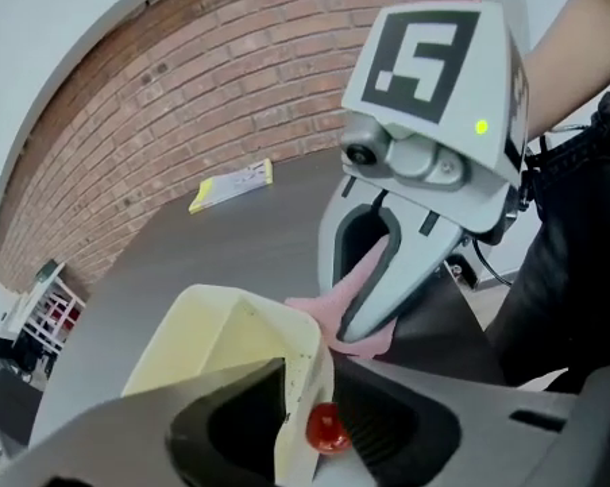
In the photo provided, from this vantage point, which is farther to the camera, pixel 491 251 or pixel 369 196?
pixel 491 251

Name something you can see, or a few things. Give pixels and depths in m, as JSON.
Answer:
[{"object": "cloth", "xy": [336, 309], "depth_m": 0.120}]

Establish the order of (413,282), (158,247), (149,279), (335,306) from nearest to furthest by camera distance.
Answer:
(413,282) → (335,306) → (149,279) → (158,247)

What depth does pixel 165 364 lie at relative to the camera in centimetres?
11.8

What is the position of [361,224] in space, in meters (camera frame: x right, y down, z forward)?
(0.037, -0.013, 0.134)

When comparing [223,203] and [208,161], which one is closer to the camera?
[223,203]

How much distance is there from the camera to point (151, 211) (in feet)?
2.654

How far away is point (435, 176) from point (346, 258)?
76 mm

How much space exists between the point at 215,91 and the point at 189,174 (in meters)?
0.323

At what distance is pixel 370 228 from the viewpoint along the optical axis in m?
0.138

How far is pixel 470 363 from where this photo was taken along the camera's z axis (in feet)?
0.427

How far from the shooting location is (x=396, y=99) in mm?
78

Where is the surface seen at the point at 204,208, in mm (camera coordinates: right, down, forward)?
(-298, -107, 570)

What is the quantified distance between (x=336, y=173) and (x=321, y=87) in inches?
12.63

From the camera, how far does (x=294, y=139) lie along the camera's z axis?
2.156 feet

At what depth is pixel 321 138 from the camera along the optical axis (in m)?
0.655

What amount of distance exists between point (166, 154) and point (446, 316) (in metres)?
0.923

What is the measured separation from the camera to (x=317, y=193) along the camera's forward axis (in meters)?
0.434
